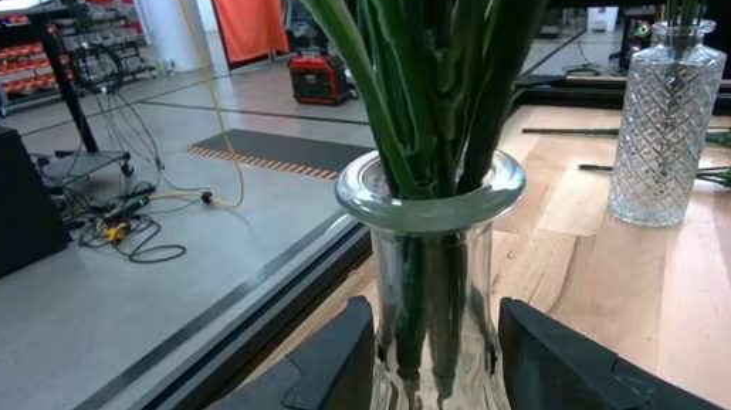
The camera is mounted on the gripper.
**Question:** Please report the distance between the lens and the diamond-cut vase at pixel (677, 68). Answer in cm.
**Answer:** Around 28.5 cm

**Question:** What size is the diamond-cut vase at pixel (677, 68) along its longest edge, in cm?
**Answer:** Around 13.0 cm

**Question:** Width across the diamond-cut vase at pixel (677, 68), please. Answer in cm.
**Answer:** Around 5.4 cm

